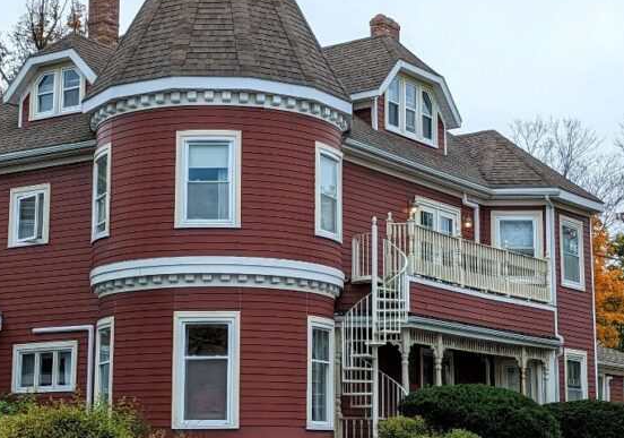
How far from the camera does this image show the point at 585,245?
30244 millimetres

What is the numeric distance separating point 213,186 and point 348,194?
3803 mm

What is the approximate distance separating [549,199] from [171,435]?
480 inches

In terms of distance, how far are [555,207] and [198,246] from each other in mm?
11341

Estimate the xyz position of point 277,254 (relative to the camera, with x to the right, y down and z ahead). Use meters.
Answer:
(-0.61, 0.62, 21.18)

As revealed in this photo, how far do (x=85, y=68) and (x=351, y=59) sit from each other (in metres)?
6.44

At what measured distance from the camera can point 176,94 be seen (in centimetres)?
2126

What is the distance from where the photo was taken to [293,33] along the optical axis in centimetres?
2275

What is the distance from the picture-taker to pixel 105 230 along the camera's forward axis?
72.6 ft

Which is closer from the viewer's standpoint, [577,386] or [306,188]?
[306,188]

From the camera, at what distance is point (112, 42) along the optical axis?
96.1 feet

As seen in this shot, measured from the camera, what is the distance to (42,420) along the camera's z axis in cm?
1305

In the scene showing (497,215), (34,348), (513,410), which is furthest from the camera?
(497,215)

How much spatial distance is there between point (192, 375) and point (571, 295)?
39.7 feet

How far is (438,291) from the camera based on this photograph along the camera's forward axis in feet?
76.7

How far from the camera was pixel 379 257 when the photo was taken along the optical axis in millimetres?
24182

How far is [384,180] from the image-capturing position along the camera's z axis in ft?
83.6

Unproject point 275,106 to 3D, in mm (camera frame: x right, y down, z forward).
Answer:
(-659, -2008, 21578)

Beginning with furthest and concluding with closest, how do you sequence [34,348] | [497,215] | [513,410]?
[497,215], [34,348], [513,410]

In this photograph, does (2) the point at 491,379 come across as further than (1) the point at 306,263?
Yes

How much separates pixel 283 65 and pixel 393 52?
20.5ft

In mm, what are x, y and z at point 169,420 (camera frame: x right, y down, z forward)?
(-2423, 3408, 20438)

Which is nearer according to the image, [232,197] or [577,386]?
[232,197]
